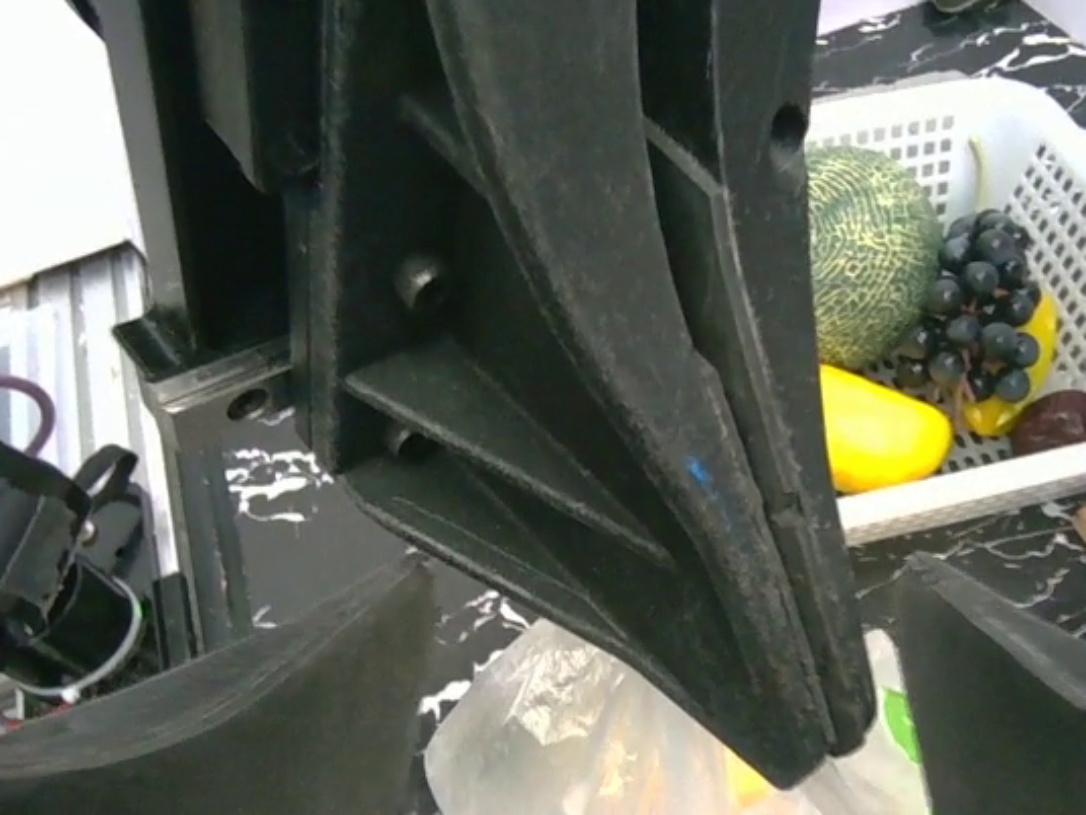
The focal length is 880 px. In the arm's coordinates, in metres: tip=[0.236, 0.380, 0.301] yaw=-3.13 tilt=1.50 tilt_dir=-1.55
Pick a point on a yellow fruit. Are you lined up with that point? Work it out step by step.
Yellow fruit: pixel (890, 430)
Spot straight below the gripper: (663, 571)
Offset right in the image ~ 0.096 m
Offset up in the image ~ 0.194 m
Image right, in the arm's axes = (cos(yaw), sin(yaw)) = (cos(-3.13), sin(-3.13)) = (-1.000, -0.012)
Image up, in the arm's axes = (-sin(yaw), cos(yaw)) = (0.012, -1.000)
Move = offset right * image right + offset up * image up = 0.096 * (-1.000, -0.012) + 0.194 * (0.012, -1.000) = (-0.094, -0.195) m
Goal = tip + move = (0.236, 0.380) + (-0.094, -0.195) = (0.142, 0.185) m
Distance to move = sqrt((-0.094)**2 + (-0.195)**2) = 0.216 m
Lined up (within 0.02 m)? 0.216 >= 0.02, so no
